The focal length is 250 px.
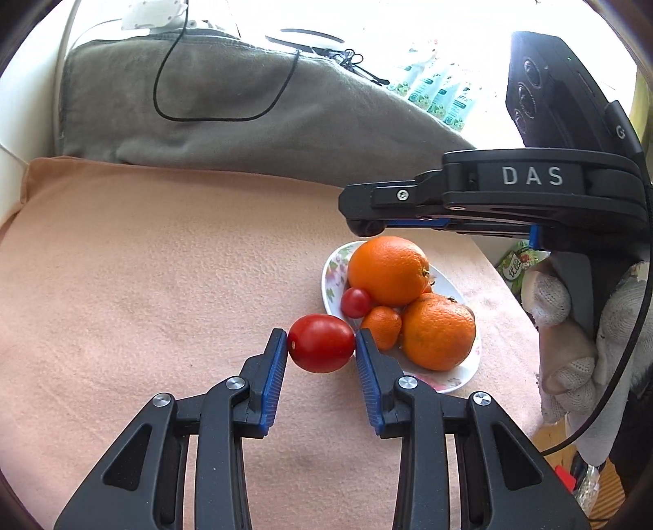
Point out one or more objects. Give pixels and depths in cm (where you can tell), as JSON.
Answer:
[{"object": "flowered dish", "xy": [457, 373], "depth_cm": 18.5}, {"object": "peach cloth", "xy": [143, 285], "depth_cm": 16.8}, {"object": "cherry tomato", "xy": [355, 303], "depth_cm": 19.4}, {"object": "red tomato", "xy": [321, 343], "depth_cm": 11.2}, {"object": "small mandarin", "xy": [382, 326], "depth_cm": 18.5}, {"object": "grey blanket", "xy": [229, 122]}]

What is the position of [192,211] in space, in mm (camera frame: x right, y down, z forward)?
(-145, -67, 248)

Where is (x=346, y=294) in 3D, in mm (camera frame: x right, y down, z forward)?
(19, 19, 199)

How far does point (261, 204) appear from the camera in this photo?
0.301m

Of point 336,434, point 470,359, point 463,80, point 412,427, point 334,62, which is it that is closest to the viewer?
point 412,427

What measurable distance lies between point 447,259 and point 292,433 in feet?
1.182

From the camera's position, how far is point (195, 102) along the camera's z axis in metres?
0.222

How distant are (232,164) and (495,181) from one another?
31.0 centimetres

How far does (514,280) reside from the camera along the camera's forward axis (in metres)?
0.665

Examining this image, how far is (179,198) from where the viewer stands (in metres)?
0.254

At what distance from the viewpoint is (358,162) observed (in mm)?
348

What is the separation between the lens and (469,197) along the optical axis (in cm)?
6.6

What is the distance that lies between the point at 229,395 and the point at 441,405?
0.068 m

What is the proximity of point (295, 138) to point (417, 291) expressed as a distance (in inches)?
9.27

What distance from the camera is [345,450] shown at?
13.6 cm

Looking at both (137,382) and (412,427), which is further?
(137,382)

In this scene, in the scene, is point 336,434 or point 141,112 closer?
point 336,434

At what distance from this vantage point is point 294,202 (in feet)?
1.083
